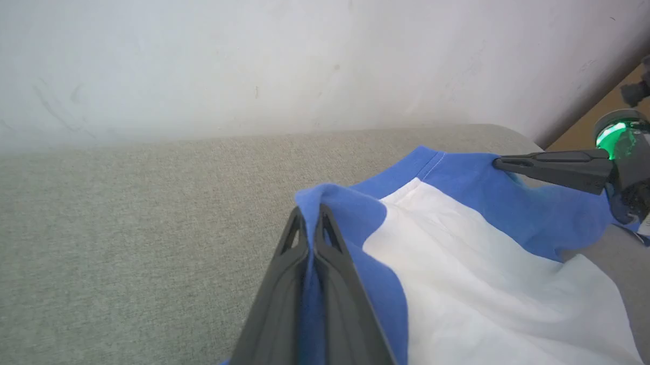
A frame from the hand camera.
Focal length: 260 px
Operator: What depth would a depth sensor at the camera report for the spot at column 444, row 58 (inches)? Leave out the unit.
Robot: 18.7
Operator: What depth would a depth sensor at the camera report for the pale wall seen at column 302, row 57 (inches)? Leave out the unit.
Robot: 14.9
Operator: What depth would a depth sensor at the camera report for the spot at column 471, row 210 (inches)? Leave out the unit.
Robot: 10.6
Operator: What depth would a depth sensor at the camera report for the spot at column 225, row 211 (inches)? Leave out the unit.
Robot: 9.1
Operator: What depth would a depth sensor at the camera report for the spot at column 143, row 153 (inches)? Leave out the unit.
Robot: 10.2
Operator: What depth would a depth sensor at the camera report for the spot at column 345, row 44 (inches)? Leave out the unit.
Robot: 15.2
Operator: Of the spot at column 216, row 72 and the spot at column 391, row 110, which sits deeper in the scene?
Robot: spot at column 391, row 110
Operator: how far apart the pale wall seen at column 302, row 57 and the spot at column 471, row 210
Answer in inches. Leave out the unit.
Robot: 11.7
